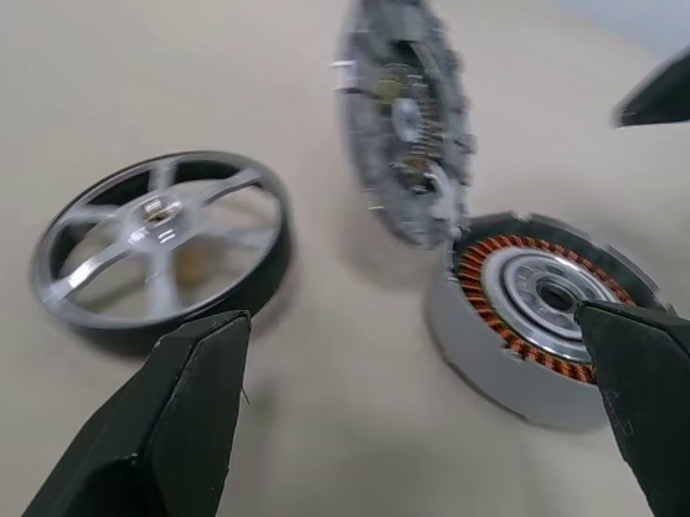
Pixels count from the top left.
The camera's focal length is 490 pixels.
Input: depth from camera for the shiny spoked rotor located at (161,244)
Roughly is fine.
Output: 0.14 meters
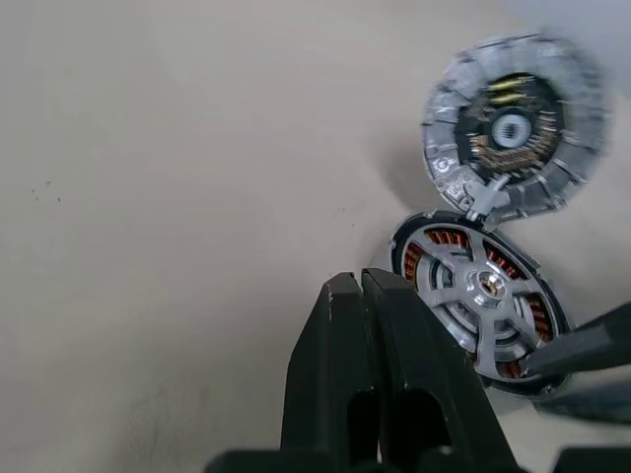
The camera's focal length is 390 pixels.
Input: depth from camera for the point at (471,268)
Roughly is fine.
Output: 0.18 meters
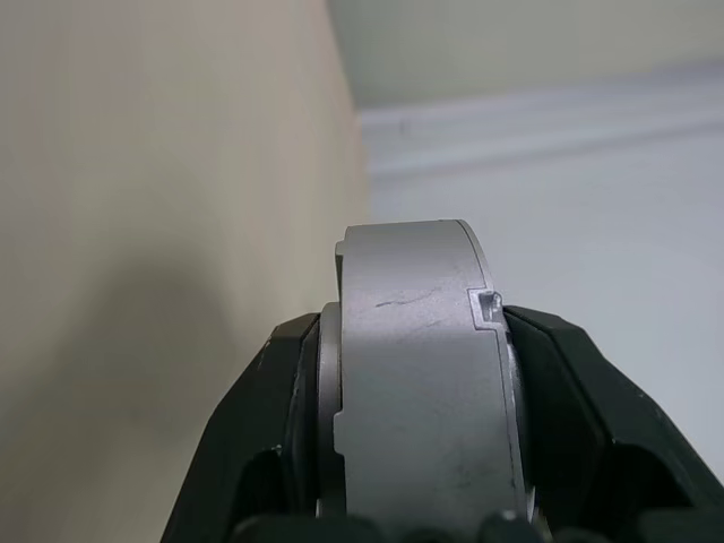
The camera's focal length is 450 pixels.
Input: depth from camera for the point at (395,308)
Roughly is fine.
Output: 0.08 meters
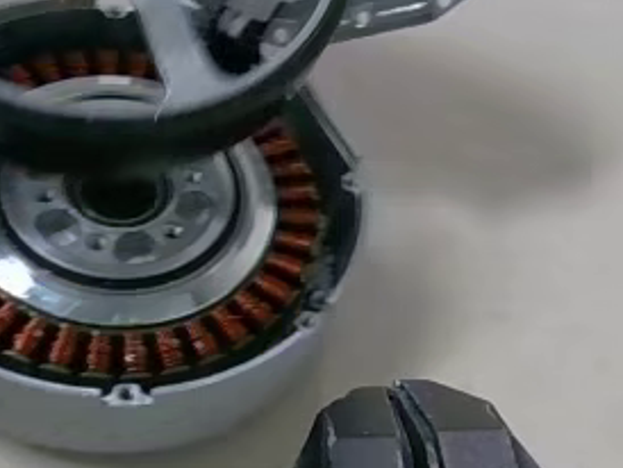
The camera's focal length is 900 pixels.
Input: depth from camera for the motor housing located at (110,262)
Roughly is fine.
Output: 0.16 meters
